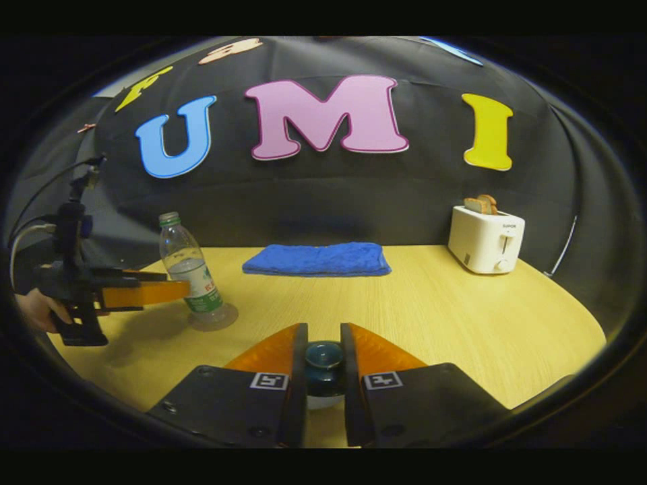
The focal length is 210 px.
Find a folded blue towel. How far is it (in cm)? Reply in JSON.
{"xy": [317, 261], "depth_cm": 54.2}
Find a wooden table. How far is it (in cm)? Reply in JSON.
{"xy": [430, 316], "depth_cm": 31.6}
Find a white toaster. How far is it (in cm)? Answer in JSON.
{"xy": [486, 240], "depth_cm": 37.2}
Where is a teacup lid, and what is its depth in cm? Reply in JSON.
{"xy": [324, 358], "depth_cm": 10.3}
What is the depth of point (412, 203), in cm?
55.3
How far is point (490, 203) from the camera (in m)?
0.415
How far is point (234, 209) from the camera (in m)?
0.612
